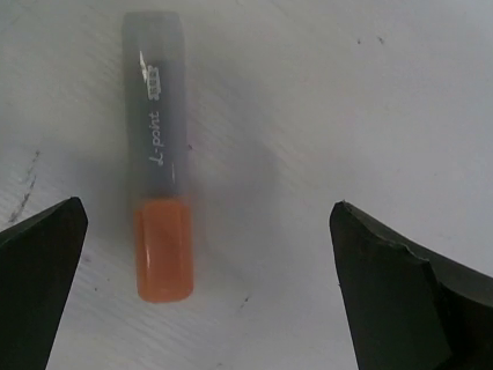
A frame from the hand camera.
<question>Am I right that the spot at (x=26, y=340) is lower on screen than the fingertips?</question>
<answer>Yes.</answer>
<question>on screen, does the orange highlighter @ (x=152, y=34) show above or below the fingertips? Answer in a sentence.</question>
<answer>The orange highlighter @ (x=152, y=34) appears above the fingertips in the photo.</answer>
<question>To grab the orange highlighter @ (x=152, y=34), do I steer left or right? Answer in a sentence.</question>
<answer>The answer is left.</answer>
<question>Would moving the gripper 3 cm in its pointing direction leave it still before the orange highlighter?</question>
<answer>Yes</answer>
